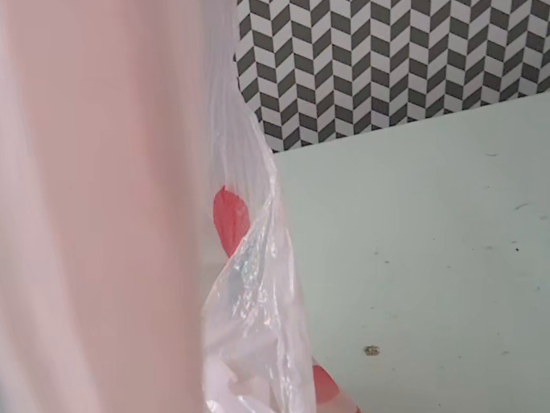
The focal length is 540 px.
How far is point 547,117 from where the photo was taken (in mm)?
722

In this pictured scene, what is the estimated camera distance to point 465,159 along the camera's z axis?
26.34 inches

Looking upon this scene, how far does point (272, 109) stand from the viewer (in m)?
0.754

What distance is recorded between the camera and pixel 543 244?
1.856 feet

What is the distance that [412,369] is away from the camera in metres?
0.463

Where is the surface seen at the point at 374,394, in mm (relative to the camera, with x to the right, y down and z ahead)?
(70, 135, 445)

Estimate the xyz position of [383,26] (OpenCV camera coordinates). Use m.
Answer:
(0.129, -0.216, 0.729)

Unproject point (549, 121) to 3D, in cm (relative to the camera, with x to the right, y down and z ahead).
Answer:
(30.5, -9.6, 71.4)

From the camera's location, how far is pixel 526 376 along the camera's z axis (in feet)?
1.487

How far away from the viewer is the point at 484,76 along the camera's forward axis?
0.796 metres

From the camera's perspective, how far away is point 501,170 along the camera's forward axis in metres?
0.654

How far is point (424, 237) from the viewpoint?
58.9cm
